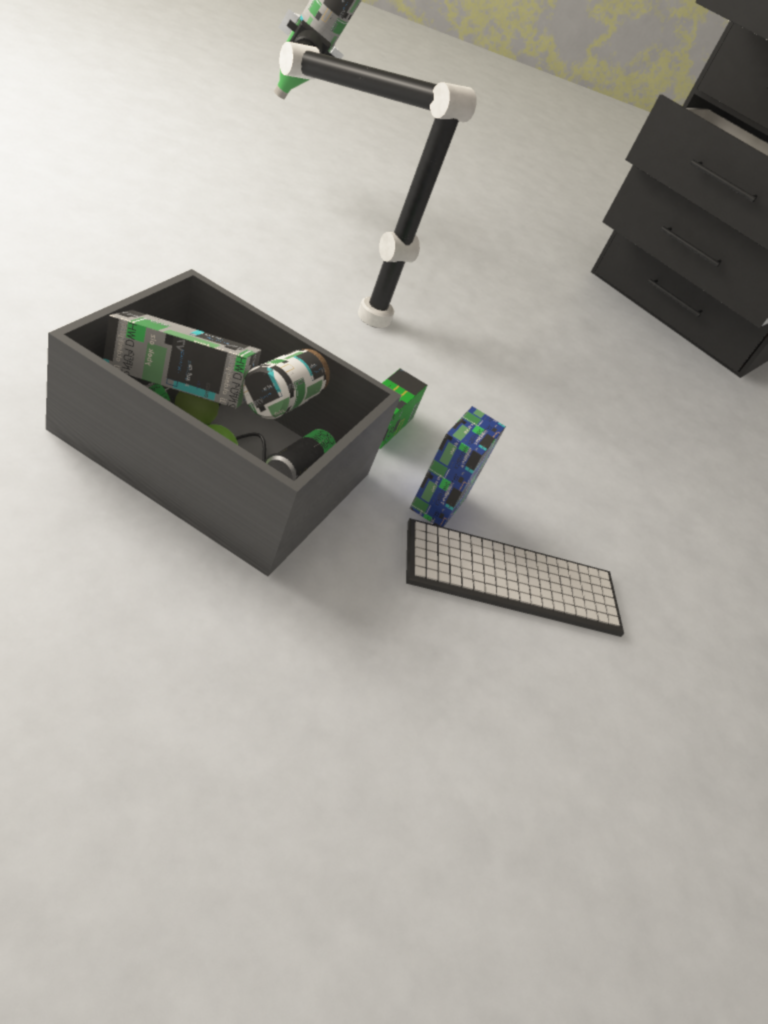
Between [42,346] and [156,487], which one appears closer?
[156,487]

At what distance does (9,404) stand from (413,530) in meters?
0.63

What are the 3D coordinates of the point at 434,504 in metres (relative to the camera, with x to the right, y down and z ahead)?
(0.081, -0.012, 1.240)

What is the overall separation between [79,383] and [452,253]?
1.24m

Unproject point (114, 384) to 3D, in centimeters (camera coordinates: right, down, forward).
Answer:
(-35.3, -16.7, 101.5)

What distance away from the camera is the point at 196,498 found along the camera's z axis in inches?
41.72

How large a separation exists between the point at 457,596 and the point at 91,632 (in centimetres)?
51.9

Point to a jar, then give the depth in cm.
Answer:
[285,383], 105.7 cm

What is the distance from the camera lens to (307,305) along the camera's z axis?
1.61 metres

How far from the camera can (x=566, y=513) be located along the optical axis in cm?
139.7

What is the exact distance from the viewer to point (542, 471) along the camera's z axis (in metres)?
1.46

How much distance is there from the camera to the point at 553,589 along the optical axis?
4.004 feet

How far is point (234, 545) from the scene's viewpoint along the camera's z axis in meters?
1.07

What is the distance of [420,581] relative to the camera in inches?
45.12

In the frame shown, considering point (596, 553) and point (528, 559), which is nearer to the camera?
point (528, 559)

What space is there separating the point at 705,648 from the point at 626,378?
0.79 metres

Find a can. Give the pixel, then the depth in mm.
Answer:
(302, 453), 1128 mm

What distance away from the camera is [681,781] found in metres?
1.06

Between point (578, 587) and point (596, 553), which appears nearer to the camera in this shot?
point (578, 587)
